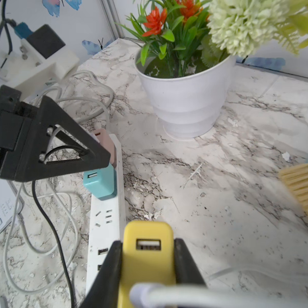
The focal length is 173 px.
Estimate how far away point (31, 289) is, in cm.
22.0
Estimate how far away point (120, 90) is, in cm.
41.8
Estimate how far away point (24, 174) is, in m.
0.13
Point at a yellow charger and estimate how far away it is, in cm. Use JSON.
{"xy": [146, 270], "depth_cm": 7.8}
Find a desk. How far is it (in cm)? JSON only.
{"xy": [242, 173], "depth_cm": 22.7}
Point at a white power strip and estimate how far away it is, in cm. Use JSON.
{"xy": [107, 218], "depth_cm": 21.7}
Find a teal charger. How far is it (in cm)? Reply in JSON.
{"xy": [100, 183], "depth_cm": 20.2}
